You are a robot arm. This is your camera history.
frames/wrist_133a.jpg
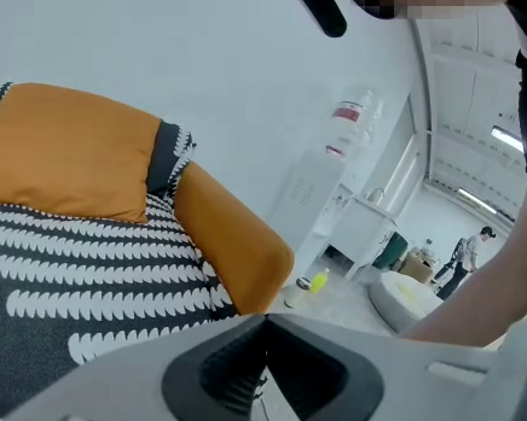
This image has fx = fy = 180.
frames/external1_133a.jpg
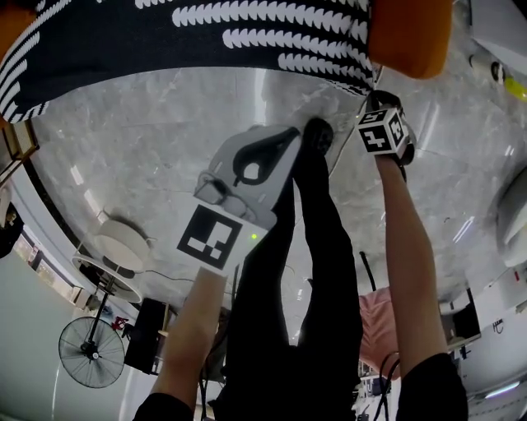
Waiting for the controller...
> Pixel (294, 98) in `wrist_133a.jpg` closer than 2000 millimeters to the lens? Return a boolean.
True
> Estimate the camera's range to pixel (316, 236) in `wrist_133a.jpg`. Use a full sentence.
The range from the camera to pixel (316, 236) in `wrist_133a.jpg` is 1098 millimeters.
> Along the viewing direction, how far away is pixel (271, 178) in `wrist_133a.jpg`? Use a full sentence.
The range from the camera to pixel (271, 178) in `wrist_133a.jpg` is 1106 millimeters.
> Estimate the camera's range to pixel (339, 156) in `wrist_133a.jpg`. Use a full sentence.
Pixel (339, 156) in `wrist_133a.jpg` appears at a camera distance of 1006 millimeters.
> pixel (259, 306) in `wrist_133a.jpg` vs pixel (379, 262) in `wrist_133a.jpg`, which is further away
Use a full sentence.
Comparing pixel (259, 306) in `wrist_133a.jpg` with pixel (379, 262) in `wrist_133a.jpg`, the object at greater depth is pixel (379, 262) in `wrist_133a.jpg`.
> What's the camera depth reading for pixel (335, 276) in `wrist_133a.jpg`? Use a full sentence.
Pixel (335, 276) in `wrist_133a.jpg` lies at roughly 1815 millimeters from the camera.
